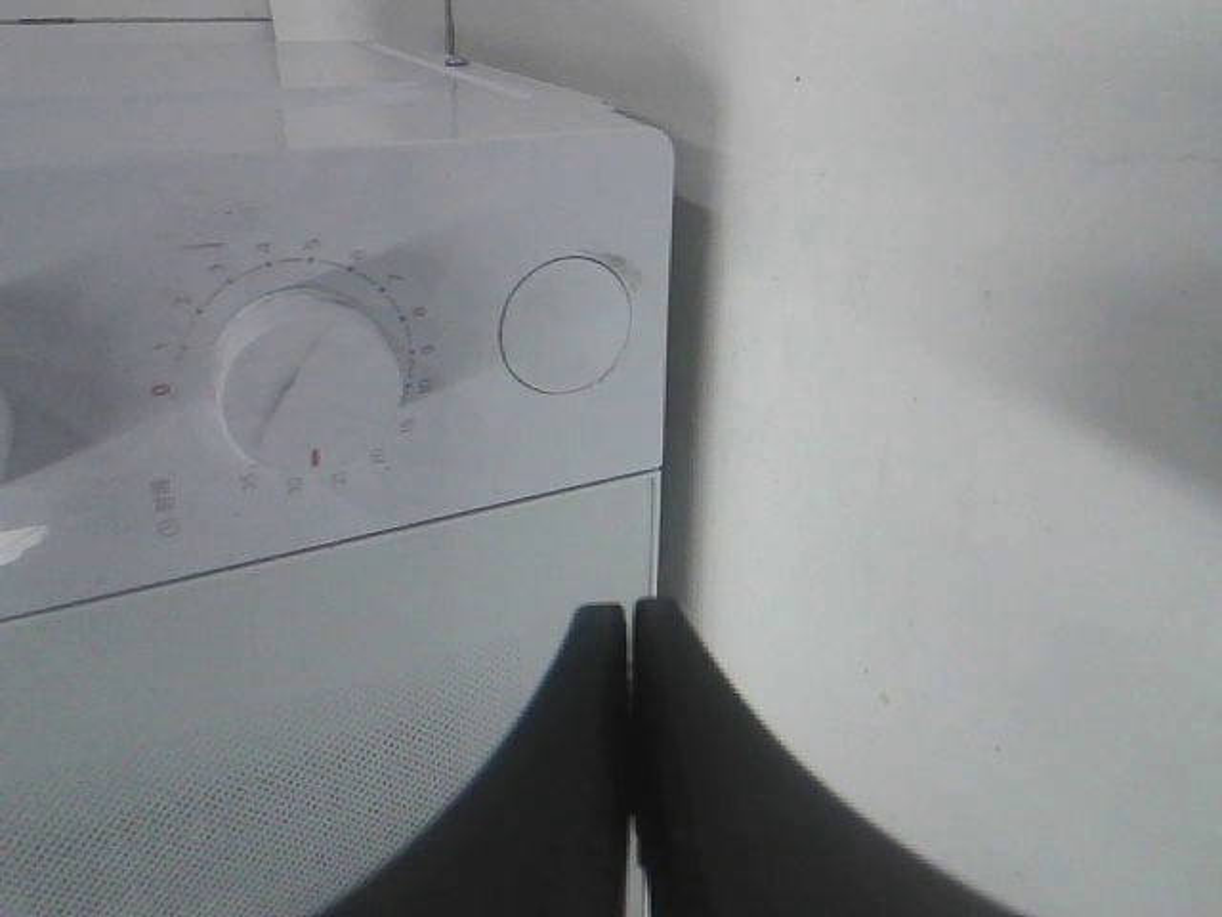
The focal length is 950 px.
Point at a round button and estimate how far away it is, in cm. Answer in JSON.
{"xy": [566, 323], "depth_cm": 23.2}
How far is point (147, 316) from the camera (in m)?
0.192
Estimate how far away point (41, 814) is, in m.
0.228
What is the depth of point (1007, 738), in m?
0.178
